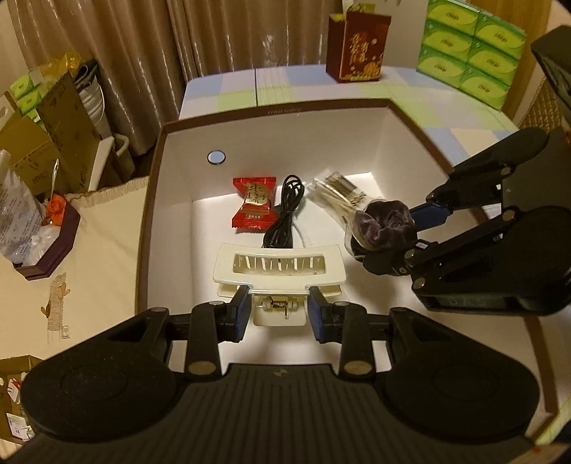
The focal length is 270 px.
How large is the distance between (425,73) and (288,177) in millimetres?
621

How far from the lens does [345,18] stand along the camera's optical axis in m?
0.394

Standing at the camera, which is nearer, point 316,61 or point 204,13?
point 204,13

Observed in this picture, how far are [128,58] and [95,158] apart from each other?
2.064 feet

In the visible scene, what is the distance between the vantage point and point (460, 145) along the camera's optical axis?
1.344 ft

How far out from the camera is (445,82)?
0.560 metres

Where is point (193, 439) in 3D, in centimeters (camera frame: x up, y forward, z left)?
(-4.1, 3.7, 1.7)

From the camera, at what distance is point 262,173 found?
323 millimetres

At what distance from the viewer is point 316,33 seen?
122.9 cm

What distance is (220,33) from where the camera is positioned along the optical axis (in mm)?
1122

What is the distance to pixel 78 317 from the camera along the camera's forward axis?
0.517m

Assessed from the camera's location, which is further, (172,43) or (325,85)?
(172,43)

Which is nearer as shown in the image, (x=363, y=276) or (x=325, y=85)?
(x=363, y=276)

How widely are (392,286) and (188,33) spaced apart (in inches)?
57.37

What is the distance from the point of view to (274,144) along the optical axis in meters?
0.291

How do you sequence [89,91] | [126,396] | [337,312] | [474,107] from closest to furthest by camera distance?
[126,396] → [337,312] → [474,107] → [89,91]

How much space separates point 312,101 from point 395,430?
27.8cm

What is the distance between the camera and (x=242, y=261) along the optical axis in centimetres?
15.7

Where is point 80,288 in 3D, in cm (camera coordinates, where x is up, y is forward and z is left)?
(-16.8, 56.4, 55.1)

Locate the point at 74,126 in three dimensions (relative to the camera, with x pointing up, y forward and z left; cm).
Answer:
(41.8, 79.5, 85.7)

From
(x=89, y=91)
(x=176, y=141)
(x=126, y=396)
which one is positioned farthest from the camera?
(x=89, y=91)

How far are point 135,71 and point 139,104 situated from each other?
230mm

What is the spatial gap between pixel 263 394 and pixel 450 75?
81.5cm
